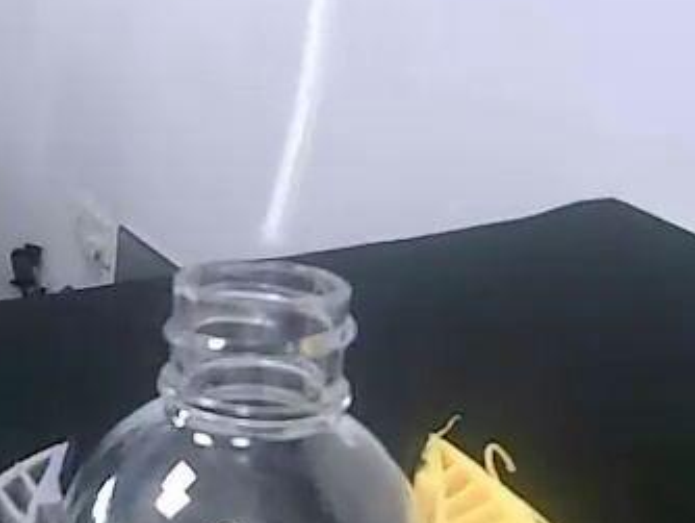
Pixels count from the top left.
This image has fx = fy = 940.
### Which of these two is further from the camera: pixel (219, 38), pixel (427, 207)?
pixel (219, 38)

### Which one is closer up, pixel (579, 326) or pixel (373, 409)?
pixel (373, 409)

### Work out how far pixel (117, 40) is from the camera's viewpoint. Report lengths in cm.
~145.8 centimetres

